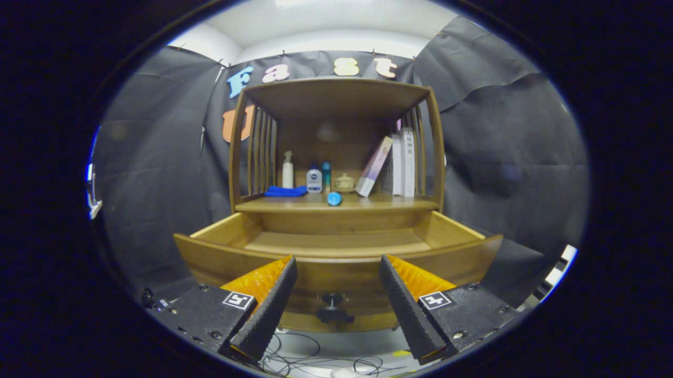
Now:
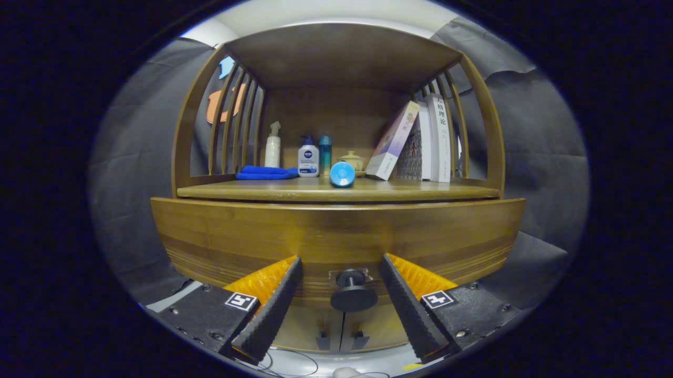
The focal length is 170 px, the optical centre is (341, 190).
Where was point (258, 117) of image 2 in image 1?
[275, 145]
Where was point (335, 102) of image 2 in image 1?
[332, 132]
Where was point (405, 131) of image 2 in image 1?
[380, 162]
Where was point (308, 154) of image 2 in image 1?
[314, 177]
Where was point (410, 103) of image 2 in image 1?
[385, 138]
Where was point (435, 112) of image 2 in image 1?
[404, 144]
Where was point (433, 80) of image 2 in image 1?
[408, 112]
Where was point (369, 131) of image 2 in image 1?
[359, 156]
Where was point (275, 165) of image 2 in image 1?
[290, 185]
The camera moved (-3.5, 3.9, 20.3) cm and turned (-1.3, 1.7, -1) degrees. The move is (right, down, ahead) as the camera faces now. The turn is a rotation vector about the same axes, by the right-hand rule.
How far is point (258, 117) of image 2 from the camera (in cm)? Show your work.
Match in image 1: (275, 145)
Lens distortion: too large to triangulate
Estimated depth ~ 48.7 cm
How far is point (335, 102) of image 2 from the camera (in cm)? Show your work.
Match in image 1: (332, 132)
Lens distortion: too large to triangulate
Estimated depth ~ 53.0 cm
